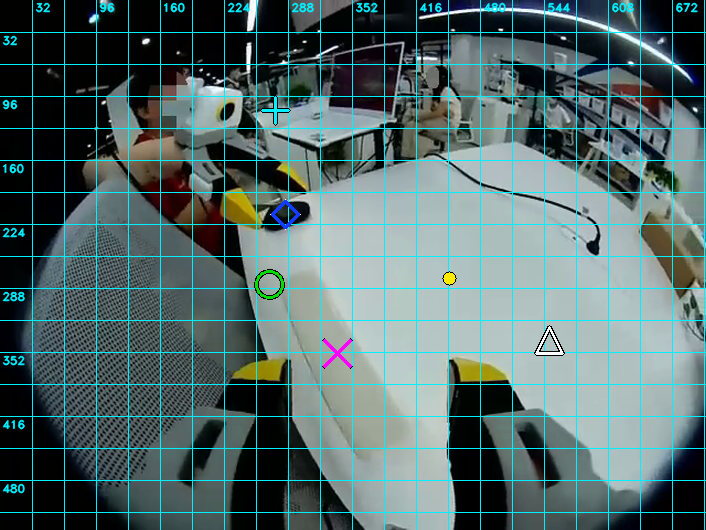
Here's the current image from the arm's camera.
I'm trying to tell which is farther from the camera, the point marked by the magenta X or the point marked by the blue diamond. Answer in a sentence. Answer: I'd go with the point marked by the blue diamond.
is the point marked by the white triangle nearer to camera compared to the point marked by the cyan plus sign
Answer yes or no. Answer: yes
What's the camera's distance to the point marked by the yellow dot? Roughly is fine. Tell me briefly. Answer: 32 cm, roughly.
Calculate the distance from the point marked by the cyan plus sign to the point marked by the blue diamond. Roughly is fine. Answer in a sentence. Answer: I'd say 280 cm.
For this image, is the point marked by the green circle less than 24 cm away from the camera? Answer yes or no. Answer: no
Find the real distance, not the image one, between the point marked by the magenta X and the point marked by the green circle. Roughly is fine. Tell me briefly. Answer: About 16 cm.
